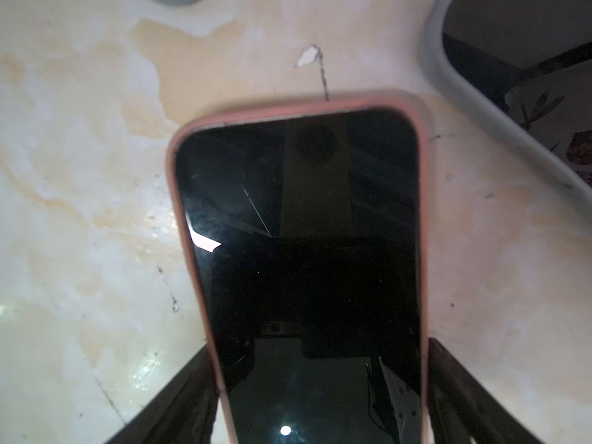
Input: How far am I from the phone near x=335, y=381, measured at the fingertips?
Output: 0.012 m.
